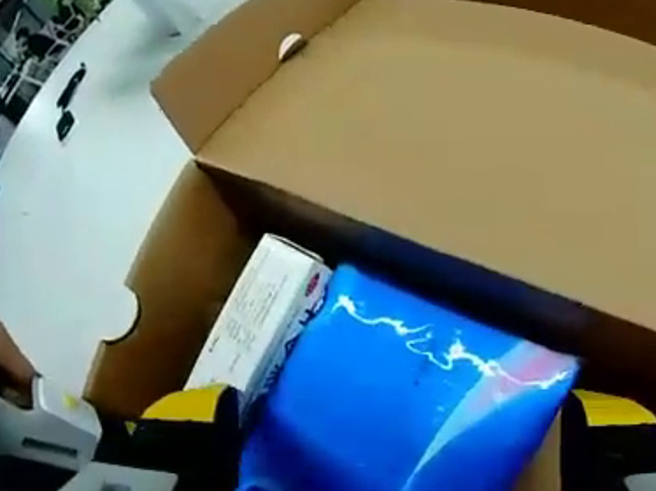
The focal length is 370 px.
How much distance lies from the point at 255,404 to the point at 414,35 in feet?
0.566

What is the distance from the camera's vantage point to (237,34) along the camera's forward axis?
144 mm

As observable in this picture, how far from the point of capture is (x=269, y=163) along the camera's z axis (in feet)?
0.422

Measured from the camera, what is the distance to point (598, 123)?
0.093 m

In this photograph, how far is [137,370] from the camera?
0.492ft

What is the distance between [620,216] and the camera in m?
0.076

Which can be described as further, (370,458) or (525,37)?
(525,37)

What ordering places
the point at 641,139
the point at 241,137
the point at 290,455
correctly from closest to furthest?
the point at 641,139 < the point at 290,455 < the point at 241,137

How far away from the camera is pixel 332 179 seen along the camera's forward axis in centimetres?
11.5

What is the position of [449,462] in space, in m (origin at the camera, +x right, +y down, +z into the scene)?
(0.035, 0.068, 0.096)

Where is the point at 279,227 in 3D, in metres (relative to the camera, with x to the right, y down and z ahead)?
(-0.020, -0.008, 0.155)

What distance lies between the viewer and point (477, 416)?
99 mm

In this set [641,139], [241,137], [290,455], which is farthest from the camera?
[241,137]

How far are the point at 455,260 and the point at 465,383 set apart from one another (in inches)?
1.71

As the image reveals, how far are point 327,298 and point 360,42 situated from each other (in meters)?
0.118

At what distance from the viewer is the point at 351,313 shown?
0.431ft

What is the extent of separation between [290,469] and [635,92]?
0.191m

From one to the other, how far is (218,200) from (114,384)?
99mm

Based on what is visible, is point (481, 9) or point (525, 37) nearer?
point (525, 37)

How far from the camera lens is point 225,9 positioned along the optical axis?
42.9 cm

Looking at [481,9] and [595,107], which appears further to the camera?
[481,9]

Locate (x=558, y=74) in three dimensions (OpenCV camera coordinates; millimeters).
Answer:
(86, -65, 109)

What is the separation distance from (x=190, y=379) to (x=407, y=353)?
0.089 m
